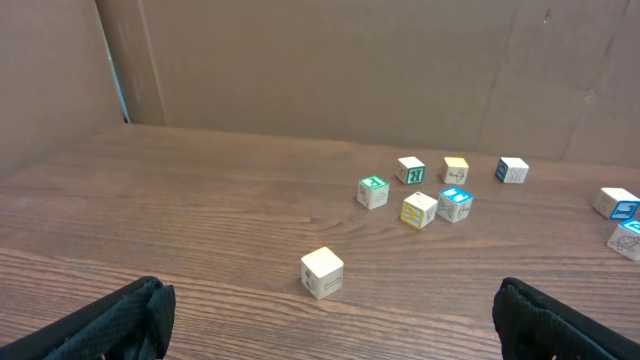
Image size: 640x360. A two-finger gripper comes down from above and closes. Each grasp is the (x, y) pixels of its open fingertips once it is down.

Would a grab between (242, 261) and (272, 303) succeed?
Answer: No

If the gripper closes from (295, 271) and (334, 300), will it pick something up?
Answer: Yes

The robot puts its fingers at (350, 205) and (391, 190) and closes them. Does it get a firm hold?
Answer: Yes

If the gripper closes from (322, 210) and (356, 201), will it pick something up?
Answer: No

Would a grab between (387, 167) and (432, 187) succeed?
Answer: Yes

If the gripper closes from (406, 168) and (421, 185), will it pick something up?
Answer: Yes

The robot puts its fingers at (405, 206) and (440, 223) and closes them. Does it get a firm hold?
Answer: Yes

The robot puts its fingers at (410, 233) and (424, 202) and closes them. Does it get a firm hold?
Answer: Yes

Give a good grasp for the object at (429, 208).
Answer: [[390, 205], [446, 231]]

